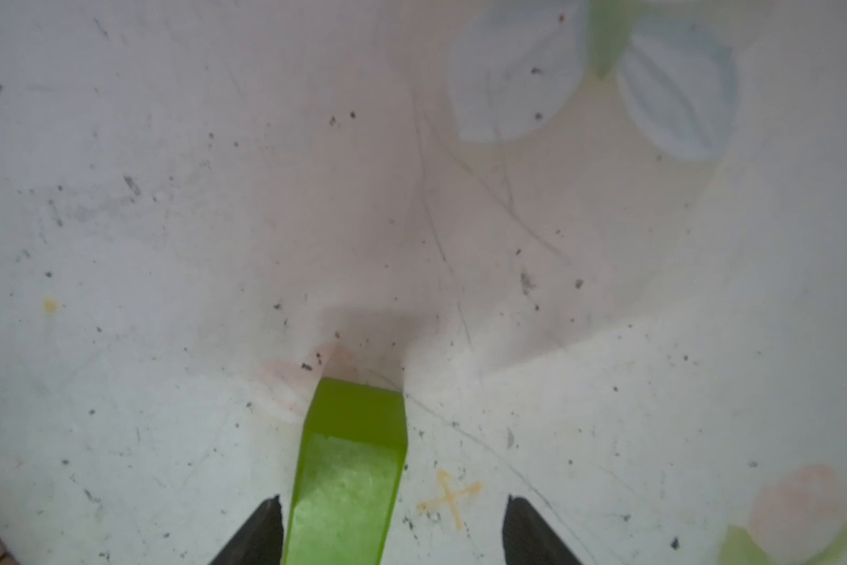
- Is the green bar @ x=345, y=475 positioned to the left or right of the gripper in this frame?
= left
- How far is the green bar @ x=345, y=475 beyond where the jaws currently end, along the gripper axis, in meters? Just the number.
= 0.007
